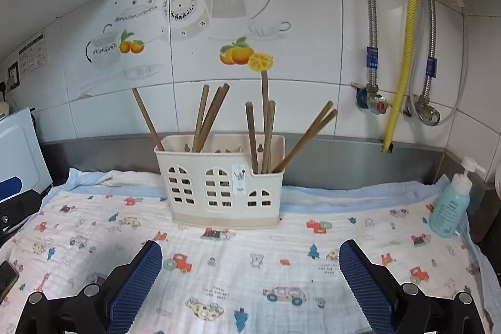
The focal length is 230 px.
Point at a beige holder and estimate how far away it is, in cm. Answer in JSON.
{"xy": [213, 187], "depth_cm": 34.0}
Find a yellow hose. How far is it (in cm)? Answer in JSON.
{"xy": [388, 135], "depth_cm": 41.2}
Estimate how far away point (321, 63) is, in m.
0.374
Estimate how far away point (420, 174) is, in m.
0.440
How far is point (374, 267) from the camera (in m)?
0.079
